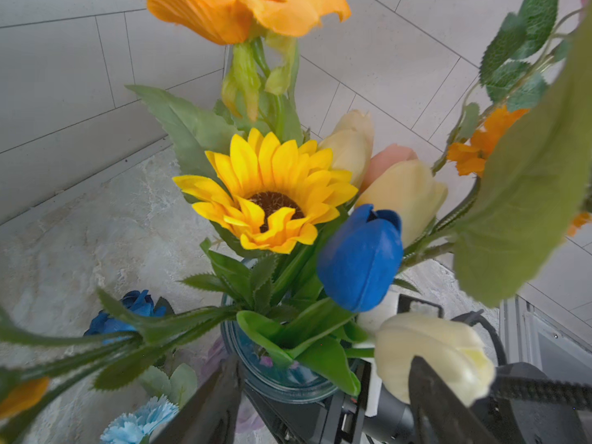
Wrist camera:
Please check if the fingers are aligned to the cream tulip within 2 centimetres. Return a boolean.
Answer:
False
